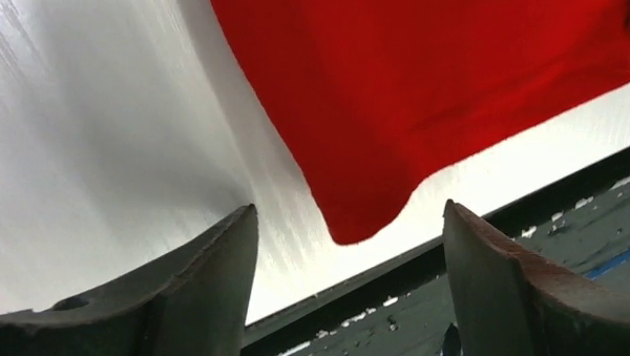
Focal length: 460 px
Input: Find the depth of pixel [437, 320]. I need it in m.
Output: 0.221 m.
Input: At what distance from the camera does pixel [60, 93] appear (m)?
Output: 0.117 m.
Input: In this photo, does pixel [301, 175] lie less than 0.21 m from the point the shot was taken from?
Output: Yes.
Input: how far between pixel [38, 193] and pixel [60, 93]
I need it in m.
Output: 0.030 m.
Input: How much more distant from the viewpoint is pixel [454, 353] than pixel [214, 202] (m)?
Output: 0.091 m.
